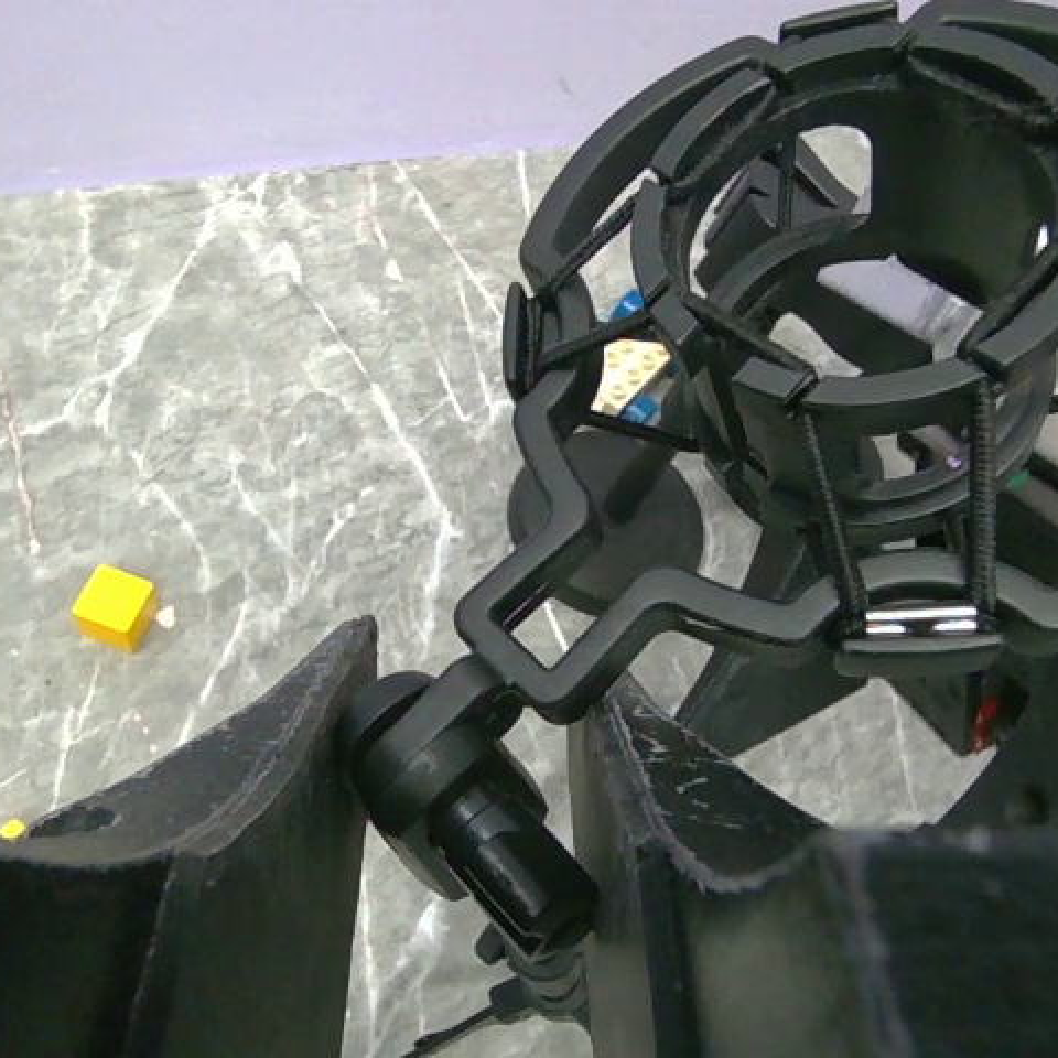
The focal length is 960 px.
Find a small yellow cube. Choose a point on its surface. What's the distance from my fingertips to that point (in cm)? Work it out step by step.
Where the fingertips would meet: at (478, 647), depth ≈ 14.9 cm
Small yellow cube: at (113, 607), depth ≈ 40.9 cm
Forward = object depth − fingertip depth = 40.9 − 14.9 = 26.0 cm
Right of the fingertips ≈ -16.8 cm
Down from the fingertips ≈ 1.4 cm
Total distance = √(forward² + right² + down²) = √(26.0² + (-16.8)² + 1.4²) = 31.0 cm
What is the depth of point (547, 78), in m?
0.62
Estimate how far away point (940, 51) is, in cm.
11.5
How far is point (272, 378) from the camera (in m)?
0.52
